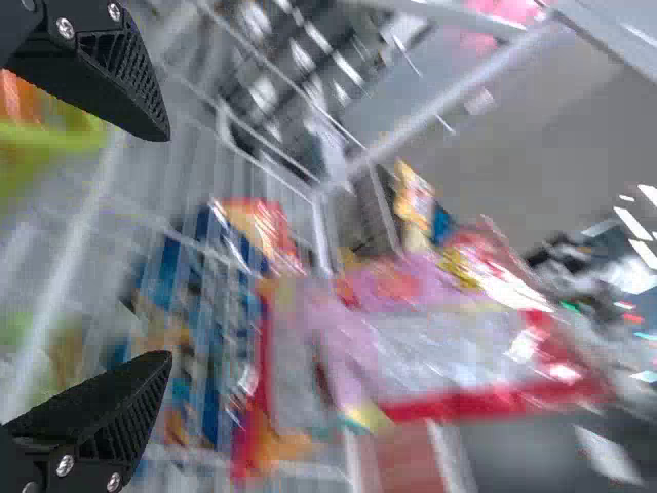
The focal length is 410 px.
**Where along the depth axis is pixel (x=145, y=417), counting from the camera, in inches? No need to be exact. Leave out the unit.**
5

**How far is pixel (x=488, y=350) from where the picture was taken, in inches? No need to be exact. Leave out the unit.**
10

**How far is pixel (x=488, y=350) to pixel (x=44, y=31), in inches? No need to be exact. Leave out the unit.**
10

**Roughly how far is pixel (x=305, y=439) from pixel (x=515, y=286) in the actual scene, in inches? No need to be exact. Leave out the unit.**
7

**what is distance of pixel (x=305, y=439) to the camera
[inches] No need to be exact. Leave out the unit.**
10

**How far does pixel (x=515, y=286) lie from the point of view of this shot, in inches? No need to be exact. Leave out the unit.**
12

**Pixel (x=461, y=310) farther than pixel (x=44, y=31) by, in inches? No need to be exact. Leave out the unit.**
7

**Where along the depth axis is pixel (x=336, y=344), counting from the camera, in inches? No need to be exact. Leave out the unit.**
11

